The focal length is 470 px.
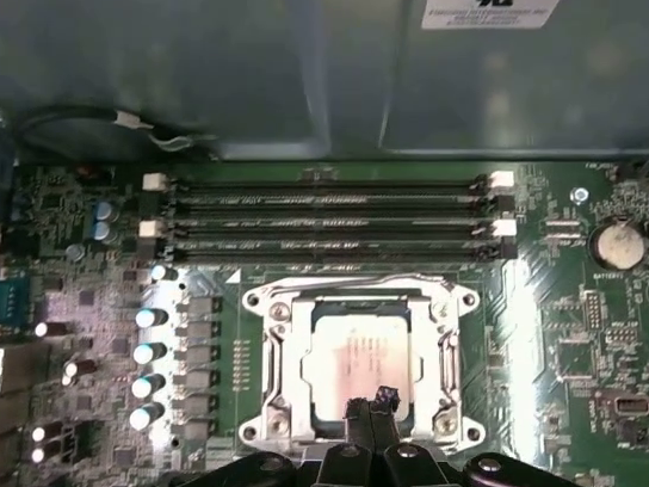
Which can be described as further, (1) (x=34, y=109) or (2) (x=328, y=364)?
(2) (x=328, y=364)

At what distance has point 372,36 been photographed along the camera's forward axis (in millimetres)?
121

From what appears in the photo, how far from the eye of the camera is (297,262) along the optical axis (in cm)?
21.2

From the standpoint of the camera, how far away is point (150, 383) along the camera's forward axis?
0.201 m

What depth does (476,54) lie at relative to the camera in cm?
12.8

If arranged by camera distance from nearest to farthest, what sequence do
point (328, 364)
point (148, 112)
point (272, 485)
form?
1. point (272, 485)
2. point (148, 112)
3. point (328, 364)

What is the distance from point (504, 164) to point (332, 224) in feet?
0.275

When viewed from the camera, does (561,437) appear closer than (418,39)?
No

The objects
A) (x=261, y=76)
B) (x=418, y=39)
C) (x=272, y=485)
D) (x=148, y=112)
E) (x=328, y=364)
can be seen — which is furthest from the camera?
(x=328, y=364)

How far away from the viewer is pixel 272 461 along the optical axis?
0.365 feet

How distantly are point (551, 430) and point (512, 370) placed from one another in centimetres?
2.9

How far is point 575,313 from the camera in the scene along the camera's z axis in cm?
20.4

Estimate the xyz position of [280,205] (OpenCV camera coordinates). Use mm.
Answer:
(-20, -17, 215)

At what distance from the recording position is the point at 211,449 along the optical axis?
0.204 metres

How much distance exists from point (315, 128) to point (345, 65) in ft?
0.170

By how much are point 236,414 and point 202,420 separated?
1.4cm

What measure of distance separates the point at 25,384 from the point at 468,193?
0.672ft

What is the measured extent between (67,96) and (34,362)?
115 millimetres

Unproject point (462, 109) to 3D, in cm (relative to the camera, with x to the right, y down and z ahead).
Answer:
(4.9, -4.8, 16.5)

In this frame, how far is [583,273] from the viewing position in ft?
0.675

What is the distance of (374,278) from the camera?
207 mm

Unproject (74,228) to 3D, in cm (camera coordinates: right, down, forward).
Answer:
(-11.5, -0.7, 22.0)

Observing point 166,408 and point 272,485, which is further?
point 166,408
